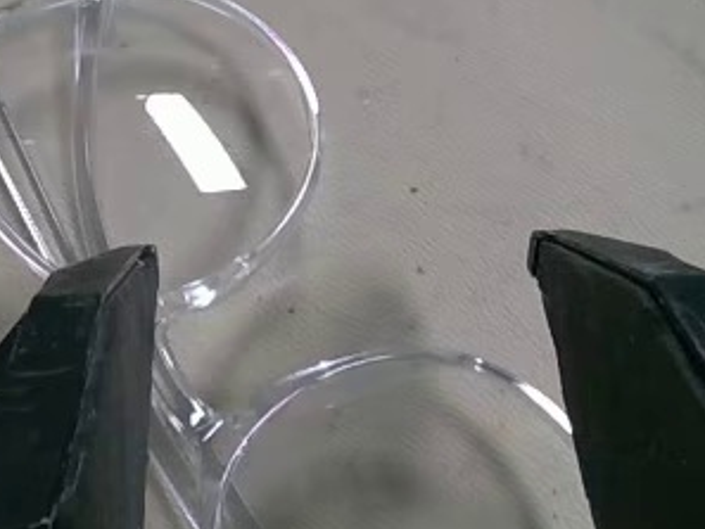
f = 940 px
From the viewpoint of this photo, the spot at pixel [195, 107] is 13.4 cm away.
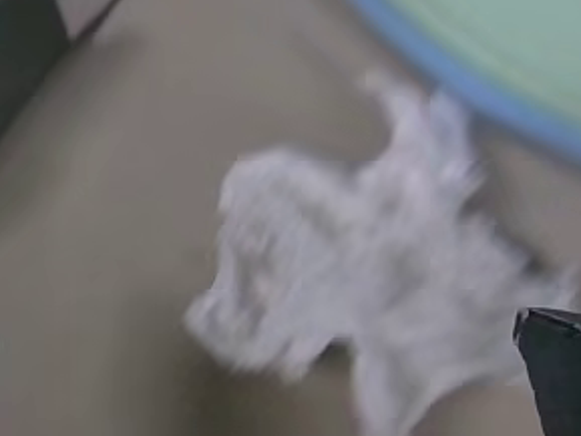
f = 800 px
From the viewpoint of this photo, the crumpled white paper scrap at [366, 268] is 12.9 cm away.
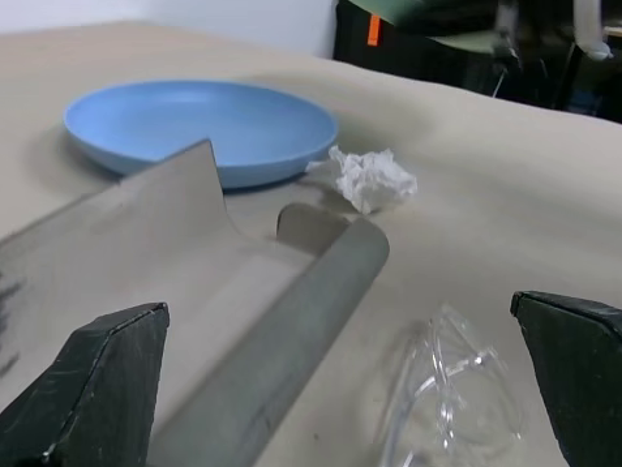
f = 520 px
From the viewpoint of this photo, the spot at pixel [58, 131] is 36.1 cm away.
